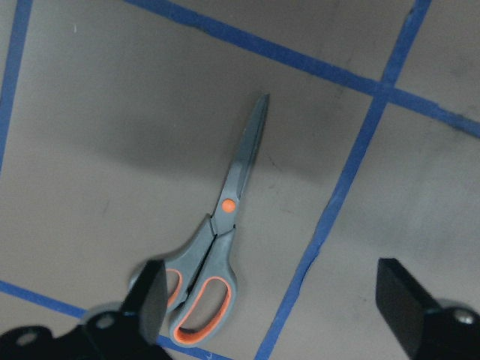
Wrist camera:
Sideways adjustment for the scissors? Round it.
Left by 5 cm
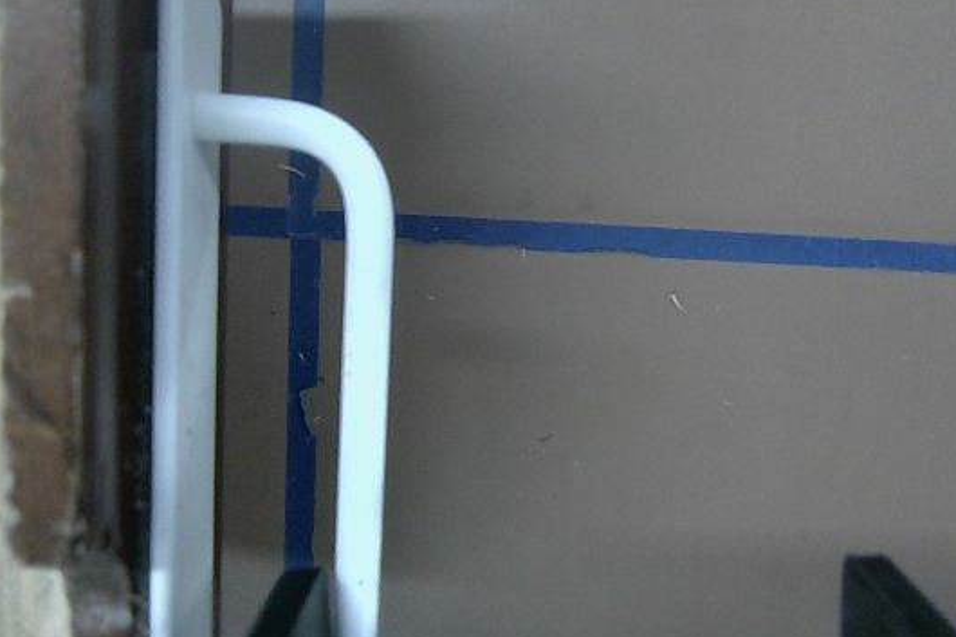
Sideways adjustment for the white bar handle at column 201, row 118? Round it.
Left by 6 cm
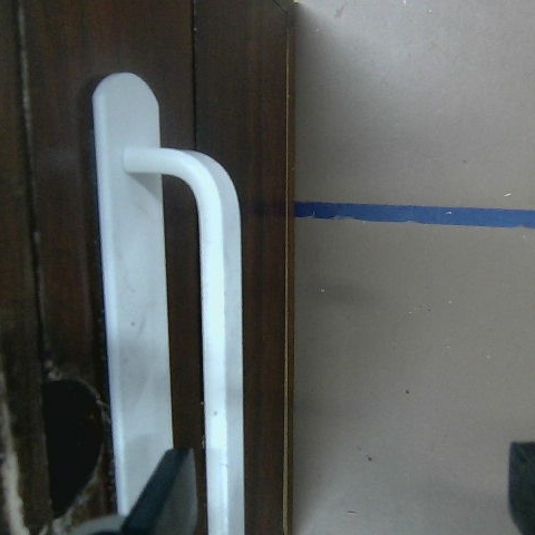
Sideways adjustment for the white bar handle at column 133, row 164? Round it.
Left by 6 cm
